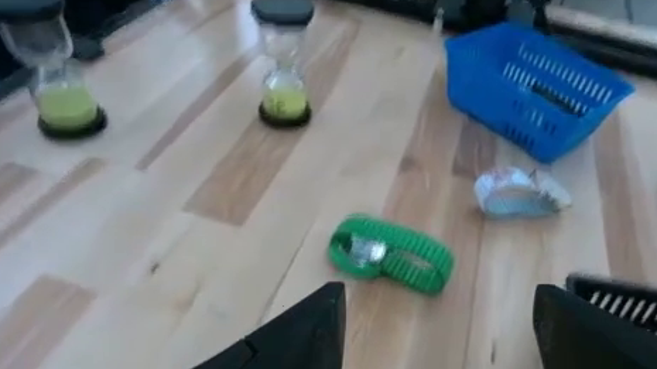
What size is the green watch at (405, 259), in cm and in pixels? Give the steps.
True span ≈ 8.0 cm
Edges: (332, 237), (450, 273)
Span in pixels = √((450 - 332)² + (273 - 237)²) = 123 px
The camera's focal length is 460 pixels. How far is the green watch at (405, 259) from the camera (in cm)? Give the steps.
Depth = focal length × true span / span in pixels = 460 × 8.0 / 123 = 29.9 cm
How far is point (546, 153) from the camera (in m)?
0.416
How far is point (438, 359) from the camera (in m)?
0.271
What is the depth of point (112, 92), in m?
0.398
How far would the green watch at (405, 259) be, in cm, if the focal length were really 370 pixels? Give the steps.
Depth = focal length × true span / span in pixels = 370 × 8.0 / 123 = 24.1 cm
